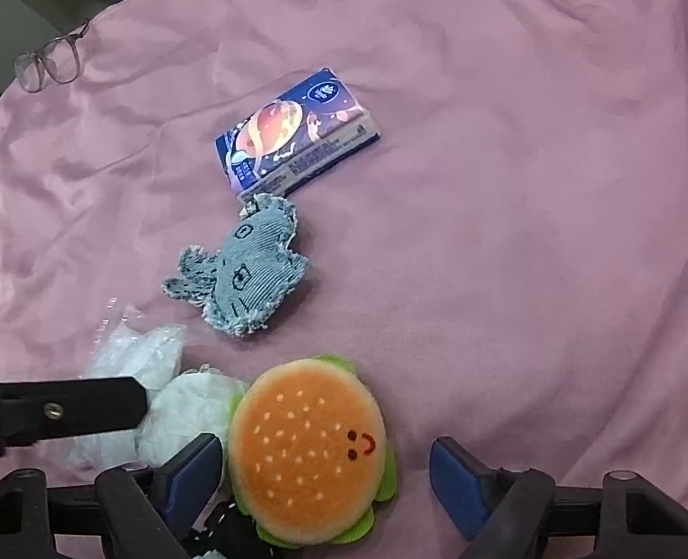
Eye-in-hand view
> Where in the image do you see the plush hamburger, and how far from the camera (in cm)? Not visible? Then just say 'N/A'.
column 311, row 451, 13.7 cm
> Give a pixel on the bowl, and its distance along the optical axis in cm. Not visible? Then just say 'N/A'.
N/A
> Where in the image do you see a denim plush, and how far from the camera (in cm)? Not visible? Then just say 'N/A'.
column 244, row 275, 19.7 cm
> Give the pixel coordinates of a blue tissue pack. Not visible? Then just say 'N/A'.
column 294, row 139
